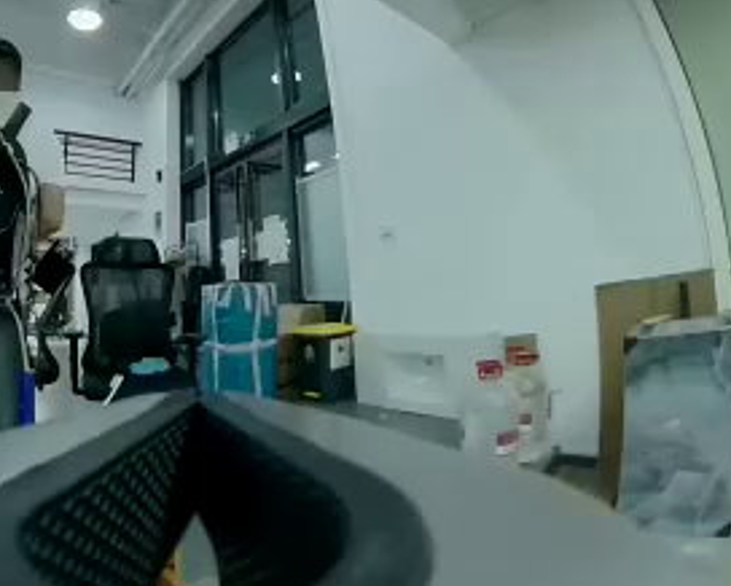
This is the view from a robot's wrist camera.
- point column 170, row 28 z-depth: 429.5 cm.
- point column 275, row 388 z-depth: 287.1 cm.
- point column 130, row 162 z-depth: 572.4 cm.
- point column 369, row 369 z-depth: 298.7 cm.
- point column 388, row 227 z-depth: 300.5 cm.
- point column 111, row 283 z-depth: 179.2 cm.
